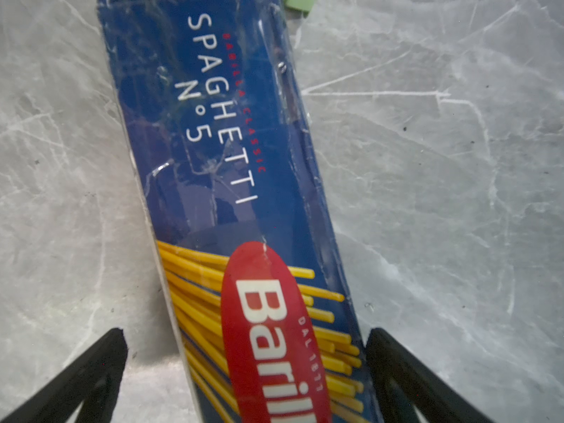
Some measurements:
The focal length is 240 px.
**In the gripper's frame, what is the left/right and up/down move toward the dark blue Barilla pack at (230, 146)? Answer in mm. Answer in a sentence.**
Aligning the claw with the dark blue Barilla pack at (230, 146) in the gripper frame takes 5 millimeters to the left and 67 millimeters up.

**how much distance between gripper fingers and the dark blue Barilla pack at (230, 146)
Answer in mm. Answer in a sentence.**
The gap from the gripper tips to the dark blue Barilla pack at (230, 146) is around 71 millimeters.

